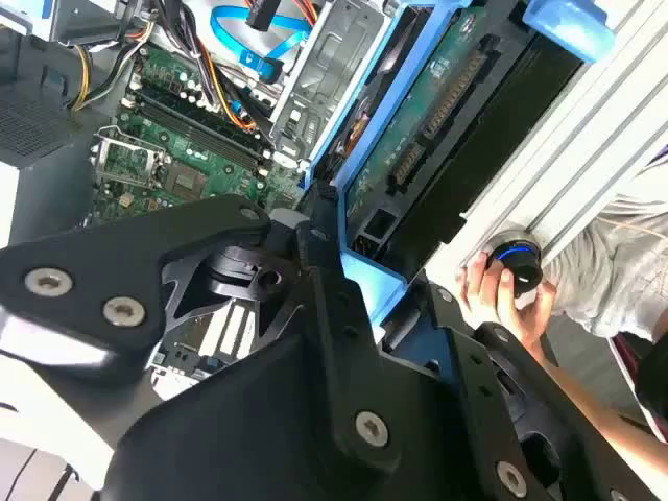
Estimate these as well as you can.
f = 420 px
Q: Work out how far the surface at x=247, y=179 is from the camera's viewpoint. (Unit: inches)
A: 18.3 inches.
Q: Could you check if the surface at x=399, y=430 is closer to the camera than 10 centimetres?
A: Yes.
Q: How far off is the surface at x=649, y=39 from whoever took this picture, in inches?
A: 15.7 inches.
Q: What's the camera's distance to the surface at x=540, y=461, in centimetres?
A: 9.0 centimetres.
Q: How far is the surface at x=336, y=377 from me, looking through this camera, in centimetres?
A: 6.8 centimetres.
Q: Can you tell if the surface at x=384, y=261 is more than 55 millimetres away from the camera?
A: Yes.
